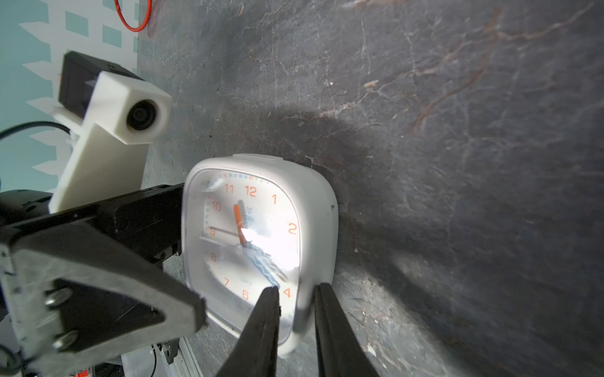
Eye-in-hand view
How far is the alarm from my fingertips, in centimeters? A rough figure will do. Tell me briefly.
Close to 5 centimetres.
